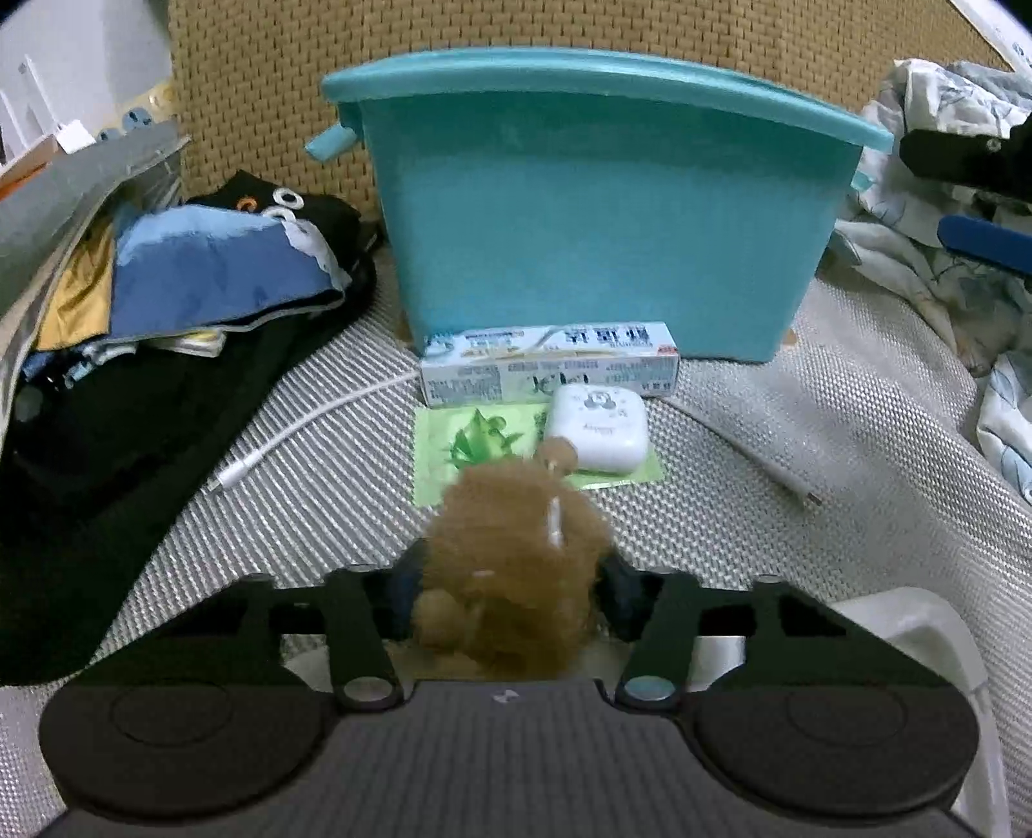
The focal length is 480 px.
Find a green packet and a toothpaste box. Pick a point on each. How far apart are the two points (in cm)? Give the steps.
Green packet: pixel (449, 438), depth ≈ 21.5 cm
Toothpaste box: pixel (482, 365), depth ≈ 21.8 cm
Offset in the image plane ≈ 3.6 cm
Depth offset = 21.8 − 21.5 = 0.3 cm
Distance = √(offset in the image plane² + depth offset²) = √(3.6² + 0.3²) = 3.6 cm
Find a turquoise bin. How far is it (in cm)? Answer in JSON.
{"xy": [546, 187], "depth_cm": 17.9}
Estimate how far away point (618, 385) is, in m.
0.224
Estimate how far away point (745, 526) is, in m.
0.176
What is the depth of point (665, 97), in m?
0.136
